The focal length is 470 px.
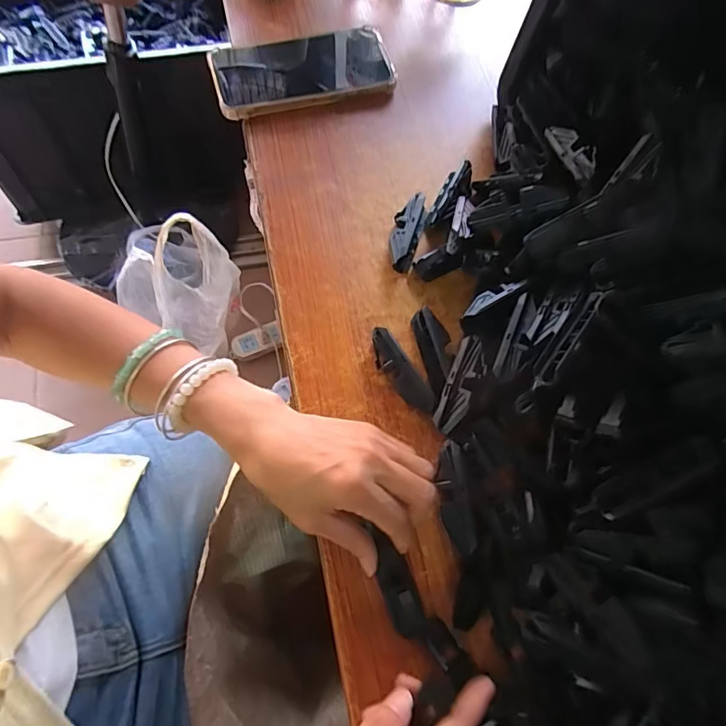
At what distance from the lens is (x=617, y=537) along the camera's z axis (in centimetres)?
28.4

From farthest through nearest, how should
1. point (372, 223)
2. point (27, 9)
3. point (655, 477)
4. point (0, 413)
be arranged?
point (27, 9)
point (0, 413)
point (372, 223)
point (655, 477)

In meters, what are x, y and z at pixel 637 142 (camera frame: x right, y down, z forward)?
(0.193, -0.155, 0.331)

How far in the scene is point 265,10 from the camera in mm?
501

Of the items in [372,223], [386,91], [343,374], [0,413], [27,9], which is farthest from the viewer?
[27,9]

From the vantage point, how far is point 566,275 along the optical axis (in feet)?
1.091

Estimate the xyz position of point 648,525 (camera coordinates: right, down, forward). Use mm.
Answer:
(170, 96, 279)

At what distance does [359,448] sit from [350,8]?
51.0cm

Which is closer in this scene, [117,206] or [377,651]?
[377,651]

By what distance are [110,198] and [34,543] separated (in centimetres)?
89.0

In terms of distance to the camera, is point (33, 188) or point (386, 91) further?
point (33, 188)

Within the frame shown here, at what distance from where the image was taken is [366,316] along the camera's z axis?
0.373m

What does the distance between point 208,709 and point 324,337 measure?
29.5 centimetres

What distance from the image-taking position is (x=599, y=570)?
288 millimetres

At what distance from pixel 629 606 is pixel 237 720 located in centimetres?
30.2

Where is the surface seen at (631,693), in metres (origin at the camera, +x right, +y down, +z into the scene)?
(0.156, 0.192, 0.273)

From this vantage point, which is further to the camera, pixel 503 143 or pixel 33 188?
pixel 33 188

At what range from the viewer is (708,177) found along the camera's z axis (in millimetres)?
311

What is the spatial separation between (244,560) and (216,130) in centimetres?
82.4

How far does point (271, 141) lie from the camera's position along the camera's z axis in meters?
0.433

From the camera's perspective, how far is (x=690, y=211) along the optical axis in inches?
12.08

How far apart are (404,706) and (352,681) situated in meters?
0.048

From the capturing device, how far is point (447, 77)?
0.504 meters
